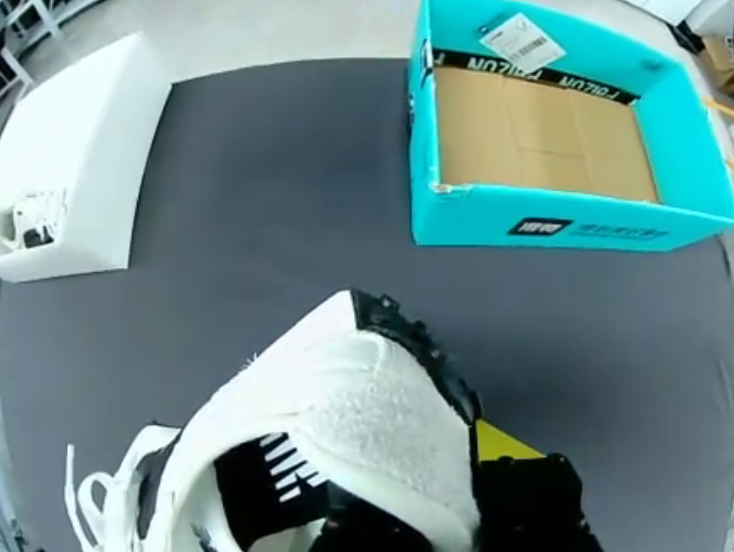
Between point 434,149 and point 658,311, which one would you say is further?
point 658,311

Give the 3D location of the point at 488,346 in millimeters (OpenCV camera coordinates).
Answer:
(138, 82, 385)

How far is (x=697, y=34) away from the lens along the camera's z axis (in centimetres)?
142.4

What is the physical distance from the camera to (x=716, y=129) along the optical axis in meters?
1.360

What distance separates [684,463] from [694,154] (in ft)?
1.632

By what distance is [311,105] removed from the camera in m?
0.454

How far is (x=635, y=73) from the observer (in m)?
0.368

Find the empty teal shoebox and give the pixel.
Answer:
(567, 230)

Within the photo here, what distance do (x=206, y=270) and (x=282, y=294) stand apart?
0.354 feet

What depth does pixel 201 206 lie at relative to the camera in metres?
0.429

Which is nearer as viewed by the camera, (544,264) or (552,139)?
(544,264)

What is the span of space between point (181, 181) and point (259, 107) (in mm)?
148

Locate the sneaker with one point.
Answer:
(333, 453)

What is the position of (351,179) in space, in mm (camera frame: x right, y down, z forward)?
(-22, -118, 429)

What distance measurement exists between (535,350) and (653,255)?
257mm

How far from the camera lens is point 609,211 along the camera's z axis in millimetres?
277

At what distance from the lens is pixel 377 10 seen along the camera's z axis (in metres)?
1.483

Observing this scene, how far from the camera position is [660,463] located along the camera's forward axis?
33.9cm
